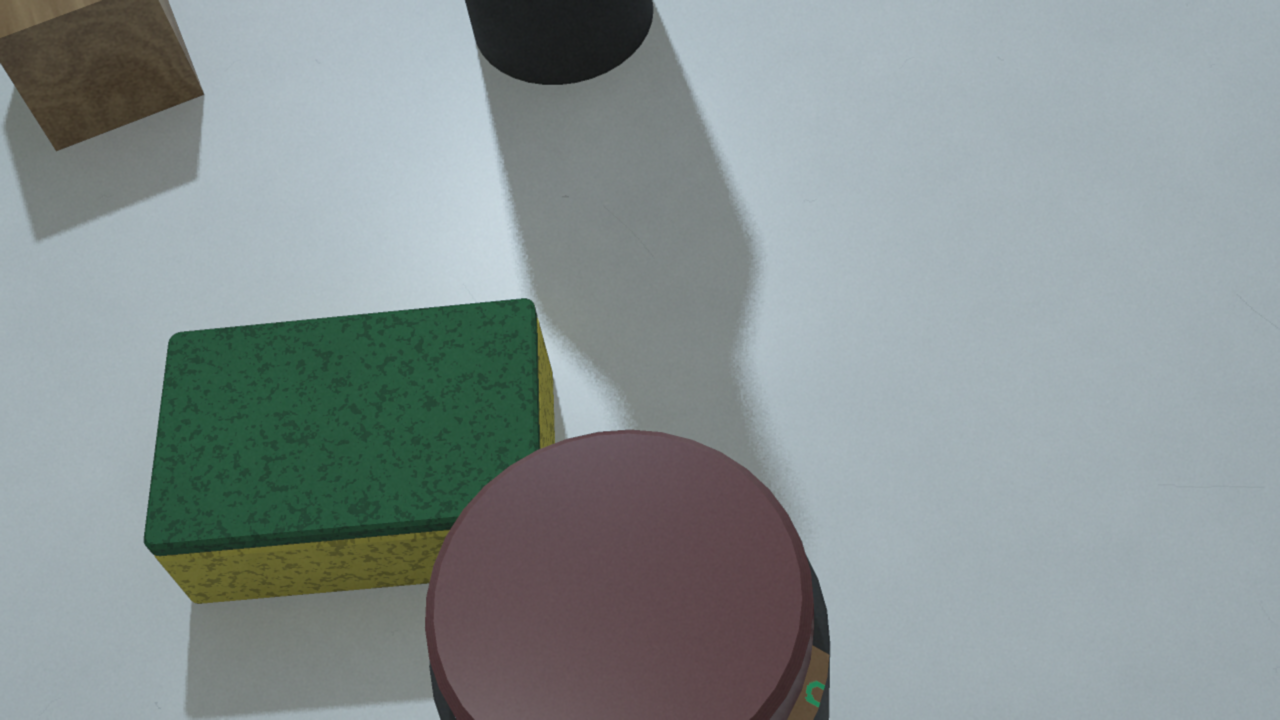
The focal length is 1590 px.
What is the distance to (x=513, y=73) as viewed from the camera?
50.8 centimetres

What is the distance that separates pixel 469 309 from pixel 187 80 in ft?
0.52

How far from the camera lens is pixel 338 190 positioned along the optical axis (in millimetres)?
493

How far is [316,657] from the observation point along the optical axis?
41.1cm

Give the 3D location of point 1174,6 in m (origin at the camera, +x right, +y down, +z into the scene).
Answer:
(0.168, -0.111, 0.500)

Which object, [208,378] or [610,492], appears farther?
[208,378]

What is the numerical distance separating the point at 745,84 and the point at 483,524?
0.821 ft

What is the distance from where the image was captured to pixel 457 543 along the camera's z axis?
28.6 centimetres

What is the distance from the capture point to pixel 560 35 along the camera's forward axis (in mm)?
488

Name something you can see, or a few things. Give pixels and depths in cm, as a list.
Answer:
- sponge [338,444]: 40.1 cm

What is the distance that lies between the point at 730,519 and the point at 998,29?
0.898 ft

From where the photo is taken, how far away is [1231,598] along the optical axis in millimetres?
396

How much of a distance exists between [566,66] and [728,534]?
0.833 feet

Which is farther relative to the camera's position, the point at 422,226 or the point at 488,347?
the point at 422,226

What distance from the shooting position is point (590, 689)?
0.27 metres

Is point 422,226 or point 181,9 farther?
point 181,9

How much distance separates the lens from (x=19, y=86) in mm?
487

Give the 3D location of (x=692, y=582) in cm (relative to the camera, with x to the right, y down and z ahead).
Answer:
(0.9, 3.9, 27.7)
